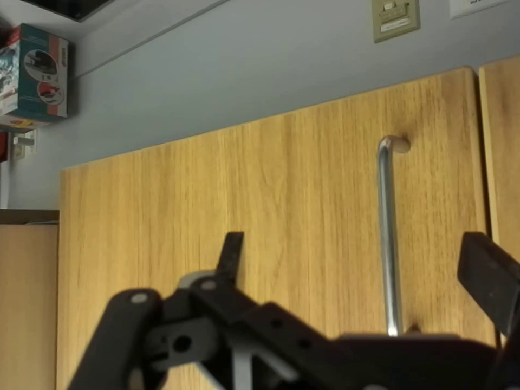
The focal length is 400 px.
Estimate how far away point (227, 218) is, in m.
0.31
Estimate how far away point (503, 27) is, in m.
0.52
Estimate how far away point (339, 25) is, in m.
0.67
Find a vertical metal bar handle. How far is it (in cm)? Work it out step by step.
Location: (392, 145)
Endpoints: (386, 316), (394, 136)
Apparent size = sqrt((394 - 386)^2 + (316 - 136)^2) = 180 px
Actual size: about 9.4 cm
Depth = focal length * actual size / apparent size = 400 * 9.4 / 180 = 20.9 cm
